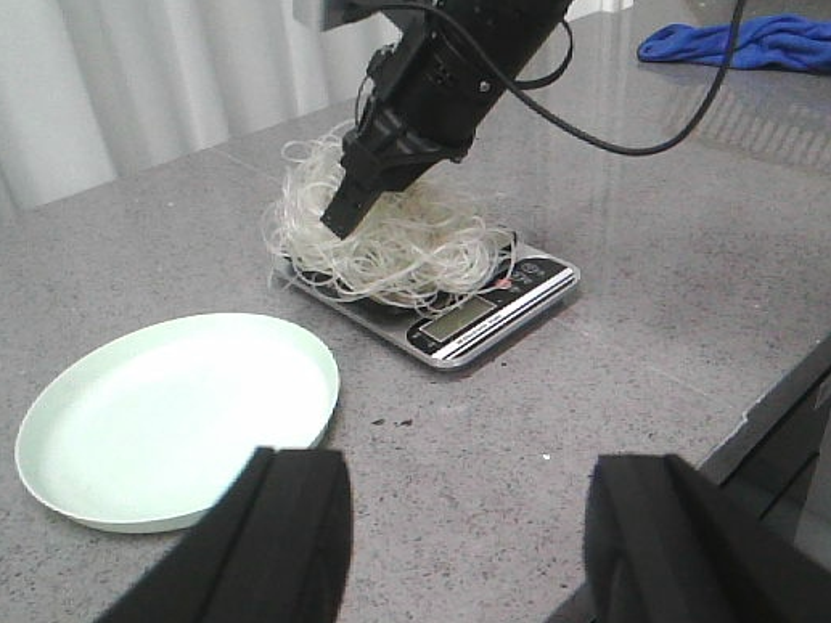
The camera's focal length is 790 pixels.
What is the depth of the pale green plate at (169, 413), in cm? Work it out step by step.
Real size: about 18.0 cm
Opposite edges: (40, 503), (309, 330)
Size in the image = sqrt((309 - 40)^2 + (503 - 330)^2) = 320 px
Distance from the camera = focal length * real size / size in the image = 790 * 18.0 / 320 = 44.4 cm
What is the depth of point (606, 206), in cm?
69.6
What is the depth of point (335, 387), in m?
0.477
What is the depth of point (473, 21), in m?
0.419
